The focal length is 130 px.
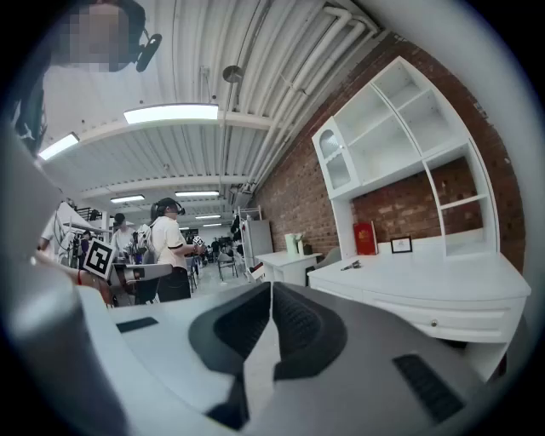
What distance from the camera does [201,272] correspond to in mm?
3996

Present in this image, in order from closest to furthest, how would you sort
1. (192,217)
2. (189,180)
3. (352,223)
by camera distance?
(352,223) < (189,180) < (192,217)

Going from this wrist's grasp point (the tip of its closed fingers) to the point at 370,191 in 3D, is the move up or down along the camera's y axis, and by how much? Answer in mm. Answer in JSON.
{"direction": "up", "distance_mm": 283}

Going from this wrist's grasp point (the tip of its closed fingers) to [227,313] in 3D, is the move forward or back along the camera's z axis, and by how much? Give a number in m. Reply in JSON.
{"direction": "back", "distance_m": 0.047}

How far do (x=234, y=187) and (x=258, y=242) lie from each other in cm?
223.2

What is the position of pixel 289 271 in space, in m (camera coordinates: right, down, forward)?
(0.170, 0.570, 1.346)

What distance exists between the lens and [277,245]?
280.2cm

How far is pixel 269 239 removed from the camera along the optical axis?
2923 millimetres

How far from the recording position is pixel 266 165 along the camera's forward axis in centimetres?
261.2

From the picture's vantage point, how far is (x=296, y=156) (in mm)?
1960

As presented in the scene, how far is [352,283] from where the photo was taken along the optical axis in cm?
51.2

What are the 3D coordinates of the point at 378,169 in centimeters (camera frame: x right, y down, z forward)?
(82.1, -39.1, 81.5)

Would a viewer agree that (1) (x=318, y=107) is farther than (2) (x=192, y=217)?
No

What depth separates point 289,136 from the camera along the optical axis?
1855 mm

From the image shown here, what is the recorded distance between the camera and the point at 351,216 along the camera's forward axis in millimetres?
1081

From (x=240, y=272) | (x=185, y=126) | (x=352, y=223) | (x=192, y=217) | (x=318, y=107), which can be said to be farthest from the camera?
(x=192, y=217)

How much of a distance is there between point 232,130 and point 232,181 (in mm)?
1623

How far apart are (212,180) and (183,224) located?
7.029 feet

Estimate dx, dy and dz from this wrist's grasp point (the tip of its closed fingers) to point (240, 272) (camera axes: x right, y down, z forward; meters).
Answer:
(-1.015, 1.567, 3.538)

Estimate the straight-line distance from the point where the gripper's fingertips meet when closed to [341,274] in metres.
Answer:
0.73

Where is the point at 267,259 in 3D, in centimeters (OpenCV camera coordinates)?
(-9.8, 59.1, 184.5)

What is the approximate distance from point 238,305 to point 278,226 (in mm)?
2619

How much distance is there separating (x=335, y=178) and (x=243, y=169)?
111.40 inches

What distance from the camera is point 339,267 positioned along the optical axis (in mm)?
779

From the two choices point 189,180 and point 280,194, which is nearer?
point 280,194

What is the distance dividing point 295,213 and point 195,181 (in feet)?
9.04

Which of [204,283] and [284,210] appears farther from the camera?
[204,283]
